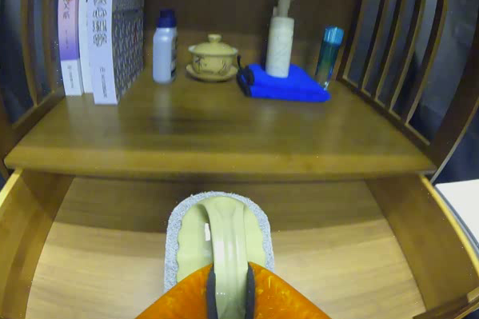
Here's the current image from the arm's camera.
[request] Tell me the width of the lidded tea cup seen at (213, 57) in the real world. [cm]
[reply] 7.4 cm
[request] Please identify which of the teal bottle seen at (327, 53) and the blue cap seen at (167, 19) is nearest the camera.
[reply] The blue cap
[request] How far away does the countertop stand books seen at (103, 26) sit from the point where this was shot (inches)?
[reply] 9.7 in
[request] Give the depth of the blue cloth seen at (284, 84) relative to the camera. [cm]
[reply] 39.7 cm
